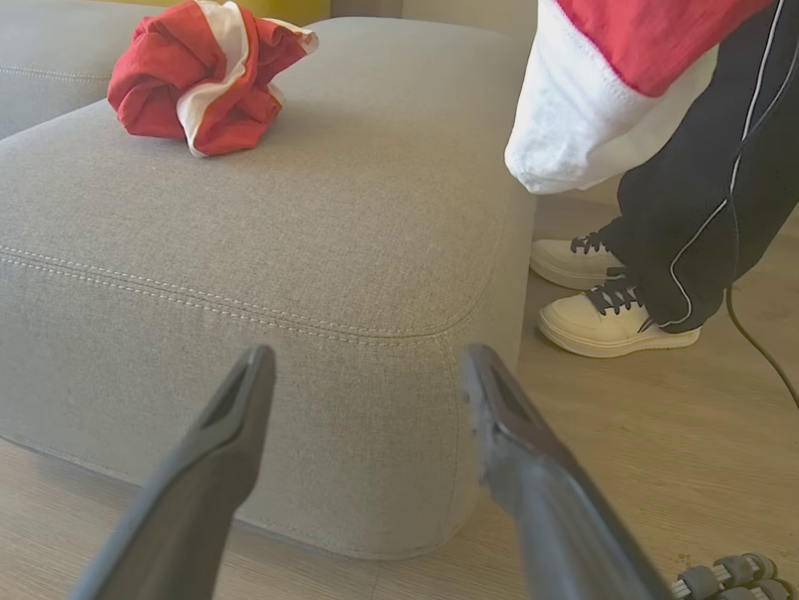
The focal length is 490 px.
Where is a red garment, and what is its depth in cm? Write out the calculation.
Position in the image: (207, 54)
Edge pixels: (185, 138), (234, 4)
Span in the image = √((234 - 185)² + (138 - 4)²) = 143 px
Real span ≈ 12.4 cm
Distance = focal length × real span / span in the image = 490 × 12.4 / 143 = 42.5 cm
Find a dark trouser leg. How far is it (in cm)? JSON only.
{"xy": [670, 234], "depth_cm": 69.7}
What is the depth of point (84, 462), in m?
0.463
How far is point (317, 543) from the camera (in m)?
0.419
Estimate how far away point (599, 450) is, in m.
0.664
